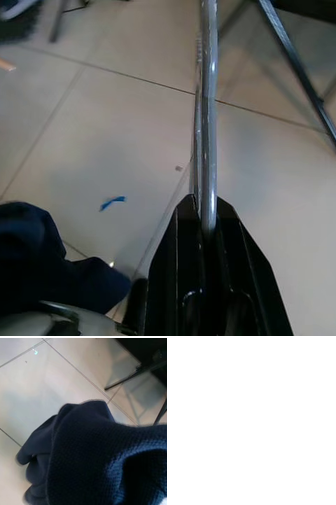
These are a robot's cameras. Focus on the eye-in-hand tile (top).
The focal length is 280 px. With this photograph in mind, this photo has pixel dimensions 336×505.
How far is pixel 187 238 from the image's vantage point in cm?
7.4

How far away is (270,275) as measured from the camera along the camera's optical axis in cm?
6.8

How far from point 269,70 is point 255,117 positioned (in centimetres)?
17.7

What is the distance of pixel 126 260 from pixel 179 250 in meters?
0.834

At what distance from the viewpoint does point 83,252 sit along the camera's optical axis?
90.1 centimetres

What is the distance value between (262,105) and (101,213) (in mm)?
624

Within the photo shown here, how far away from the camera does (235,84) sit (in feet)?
3.086

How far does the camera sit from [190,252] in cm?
7.0

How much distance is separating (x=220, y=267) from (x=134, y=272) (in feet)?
2.696

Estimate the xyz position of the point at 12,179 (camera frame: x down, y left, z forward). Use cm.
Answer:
(4.3, 58.3, 108.6)

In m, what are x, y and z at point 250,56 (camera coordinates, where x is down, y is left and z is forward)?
(-0.382, -0.282, 0.960)

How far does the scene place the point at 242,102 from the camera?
36.04 inches

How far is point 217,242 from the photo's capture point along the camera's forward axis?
7.5cm

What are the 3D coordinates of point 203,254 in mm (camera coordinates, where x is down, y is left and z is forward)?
(22, -9, 71)

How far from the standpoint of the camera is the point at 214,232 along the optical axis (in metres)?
0.078

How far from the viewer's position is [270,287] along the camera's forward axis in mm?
66
